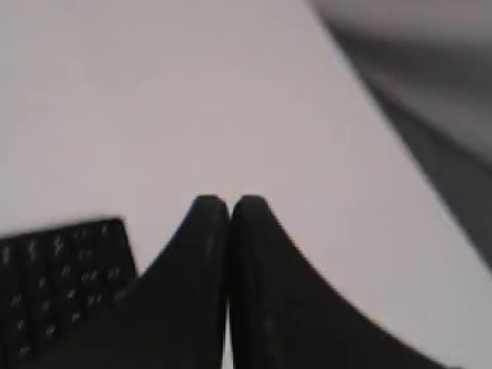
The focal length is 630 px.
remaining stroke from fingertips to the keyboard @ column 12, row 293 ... 29.6cm.
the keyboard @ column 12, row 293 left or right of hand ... Left.
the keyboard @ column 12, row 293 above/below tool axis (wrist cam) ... Down by 22.8cm.
